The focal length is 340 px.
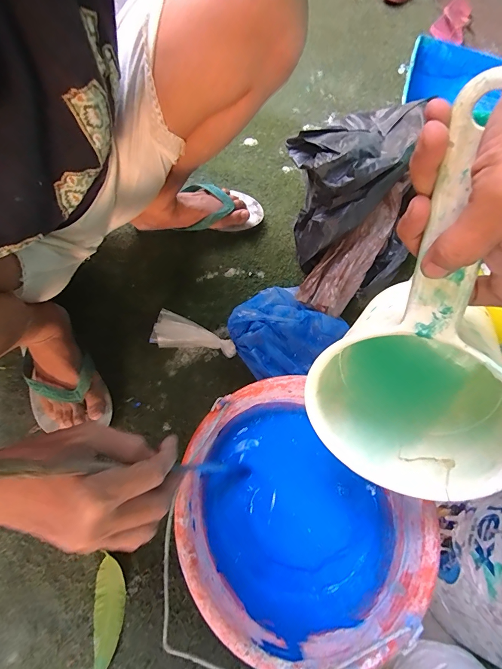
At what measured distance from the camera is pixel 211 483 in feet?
1.205

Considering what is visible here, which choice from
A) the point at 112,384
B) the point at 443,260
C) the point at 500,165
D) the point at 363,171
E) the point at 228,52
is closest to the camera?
the point at 500,165

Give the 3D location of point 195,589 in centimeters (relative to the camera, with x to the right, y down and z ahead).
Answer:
(-4.7, 21.4, 29.3)

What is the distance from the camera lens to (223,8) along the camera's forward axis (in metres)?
0.300

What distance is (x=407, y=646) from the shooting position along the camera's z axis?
10.90 inches

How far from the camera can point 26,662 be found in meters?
0.382

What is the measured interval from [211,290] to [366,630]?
0.471 m

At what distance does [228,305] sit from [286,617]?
1.342ft

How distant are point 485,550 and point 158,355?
0.457m

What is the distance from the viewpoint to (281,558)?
0.373 meters

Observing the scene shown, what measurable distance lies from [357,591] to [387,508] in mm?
85

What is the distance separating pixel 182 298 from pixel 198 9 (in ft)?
1.230

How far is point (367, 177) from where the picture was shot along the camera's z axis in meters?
0.465

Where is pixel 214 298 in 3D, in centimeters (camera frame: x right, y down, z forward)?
(-6.4, -6.2, 58.4)

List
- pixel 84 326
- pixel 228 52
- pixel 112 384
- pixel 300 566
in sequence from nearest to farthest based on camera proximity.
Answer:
1. pixel 228 52
2. pixel 300 566
3. pixel 112 384
4. pixel 84 326

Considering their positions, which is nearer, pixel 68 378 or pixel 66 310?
pixel 68 378

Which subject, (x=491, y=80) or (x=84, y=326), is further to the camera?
(x=84, y=326)

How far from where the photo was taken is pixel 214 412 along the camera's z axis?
0.353 m

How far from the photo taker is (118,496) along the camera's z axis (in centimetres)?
21.6

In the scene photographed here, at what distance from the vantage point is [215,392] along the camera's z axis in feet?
1.698

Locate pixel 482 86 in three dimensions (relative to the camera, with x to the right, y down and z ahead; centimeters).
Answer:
(9.4, -10.1, 13.7)

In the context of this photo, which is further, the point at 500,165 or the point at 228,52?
the point at 228,52

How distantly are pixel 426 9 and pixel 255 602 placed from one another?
1.455 m
